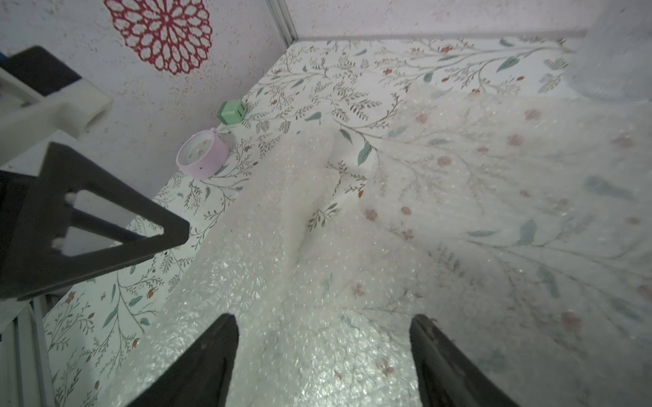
(1) Is the gap between the fingertips and the pink cup near (202, 154) smaller than 20 inches?
(A) Yes
(B) No
Solution: A
(2) Must the end effector translate rightward to align with the bubble wrap sheet near (492, 233)?
(A) No
(B) Yes
Solution: B
(3) What is the forward (approach-axis) distance from the jaw tips to the bubble wrap sheet near (492, 233)?
(A) 4.6 inches
(B) 2.4 inches
Solution: A
